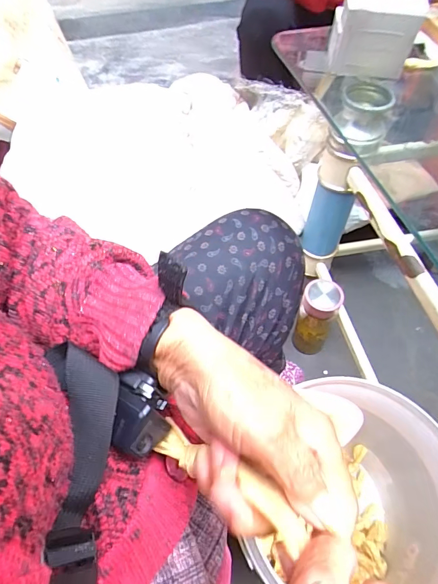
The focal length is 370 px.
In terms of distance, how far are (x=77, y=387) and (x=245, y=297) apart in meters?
0.195

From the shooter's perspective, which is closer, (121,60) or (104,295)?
(104,295)

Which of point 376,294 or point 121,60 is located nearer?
point 376,294

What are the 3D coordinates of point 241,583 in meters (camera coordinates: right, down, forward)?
(0.034, 0.448, 0.568)

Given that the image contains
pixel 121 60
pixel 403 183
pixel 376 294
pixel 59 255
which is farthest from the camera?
pixel 121 60

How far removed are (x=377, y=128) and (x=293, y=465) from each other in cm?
51.1

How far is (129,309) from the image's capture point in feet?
0.749

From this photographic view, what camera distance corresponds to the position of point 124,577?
20.3cm

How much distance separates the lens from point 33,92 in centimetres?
100.4

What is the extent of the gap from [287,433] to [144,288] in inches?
4.74

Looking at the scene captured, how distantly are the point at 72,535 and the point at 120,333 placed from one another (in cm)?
10.6

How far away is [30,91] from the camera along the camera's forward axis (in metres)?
1.000

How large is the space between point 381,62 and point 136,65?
1.261m

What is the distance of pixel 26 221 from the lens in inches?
10.64

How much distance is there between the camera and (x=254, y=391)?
191 millimetres

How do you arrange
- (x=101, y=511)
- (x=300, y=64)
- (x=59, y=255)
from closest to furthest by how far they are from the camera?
1. (x=101, y=511)
2. (x=59, y=255)
3. (x=300, y=64)

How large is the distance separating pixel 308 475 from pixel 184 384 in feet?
0.265

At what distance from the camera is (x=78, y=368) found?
0.723ft

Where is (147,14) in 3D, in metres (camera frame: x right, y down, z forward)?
(-0.330, -1.277, 1.704)

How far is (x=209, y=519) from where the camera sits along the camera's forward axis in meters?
0.308

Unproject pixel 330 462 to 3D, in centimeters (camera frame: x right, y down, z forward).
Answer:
(5.8, 8.8, 19.2)

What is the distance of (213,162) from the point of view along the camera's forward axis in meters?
0.889
